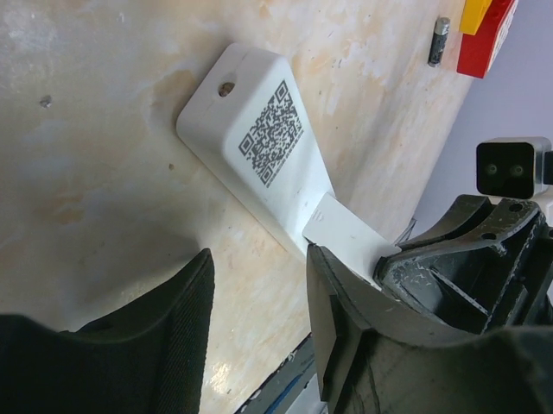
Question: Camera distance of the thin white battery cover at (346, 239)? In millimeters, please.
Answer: 186 mm.

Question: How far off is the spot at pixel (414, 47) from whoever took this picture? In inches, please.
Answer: 10.9 in.

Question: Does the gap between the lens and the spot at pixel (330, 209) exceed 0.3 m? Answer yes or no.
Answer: No.

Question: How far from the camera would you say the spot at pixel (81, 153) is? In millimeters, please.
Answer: 87 mm.

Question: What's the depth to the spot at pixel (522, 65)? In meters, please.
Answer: 0.642 m.

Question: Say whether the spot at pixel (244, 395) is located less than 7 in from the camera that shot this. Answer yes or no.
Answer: No.

